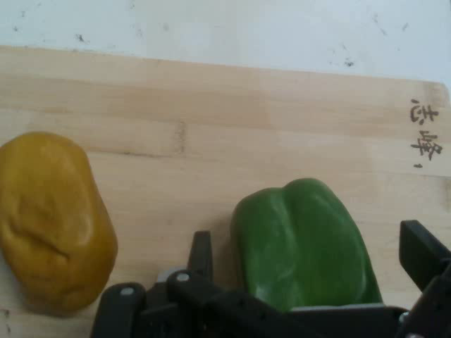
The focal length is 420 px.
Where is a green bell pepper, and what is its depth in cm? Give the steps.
Pixel: (303, 255)
Opposite edges: (240, 269), (360, 234)
Apparent span = sqrt((360 - 240)**2 + (269 - 234)**2) = 125 px
Actual span ~ 5.9 cm
Distance = focal length * actual span / apparent span = 420 * 5.9 / 125 = 19.8 cm
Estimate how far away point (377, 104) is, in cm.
30.0
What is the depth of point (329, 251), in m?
0.193
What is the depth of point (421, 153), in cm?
28.8
